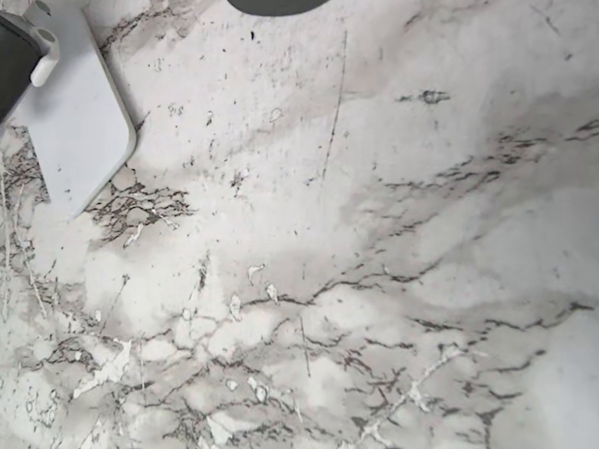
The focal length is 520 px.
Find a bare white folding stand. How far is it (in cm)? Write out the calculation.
Pixel: (71, 113)
Edge pixels: (46, 184), (88, 25)
Size in the image = sqrt((88 - 46)^2 + (184 - 25)^2) = 164 px
Real size: about 8.5 cm
Distance from the camera = focal length * real size / size in the image = 520 * 8.5 / 164 = 27.0 cm
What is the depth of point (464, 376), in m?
0.157
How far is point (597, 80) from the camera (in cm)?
14.7
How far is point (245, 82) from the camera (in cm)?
22.3
